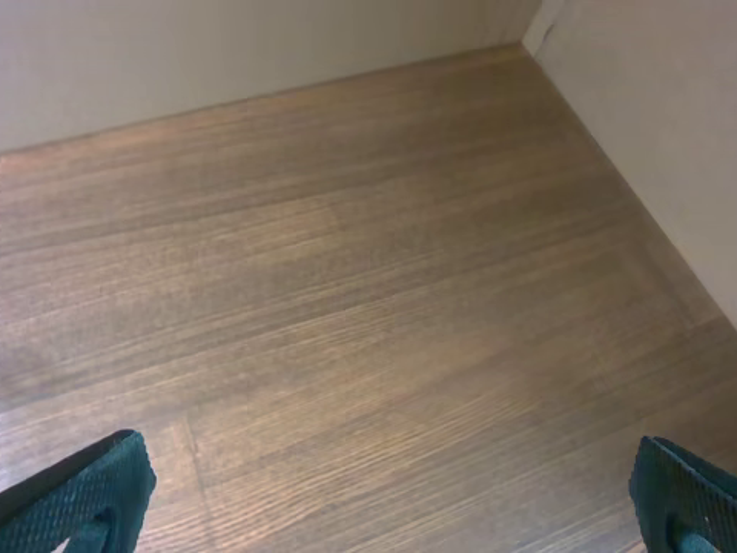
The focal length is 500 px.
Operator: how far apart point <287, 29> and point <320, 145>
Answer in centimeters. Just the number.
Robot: 10.8
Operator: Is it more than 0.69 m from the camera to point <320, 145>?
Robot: no
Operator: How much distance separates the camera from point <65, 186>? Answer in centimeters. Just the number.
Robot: 44.9
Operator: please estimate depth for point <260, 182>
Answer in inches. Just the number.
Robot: 18.7
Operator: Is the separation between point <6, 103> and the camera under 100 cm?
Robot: yes
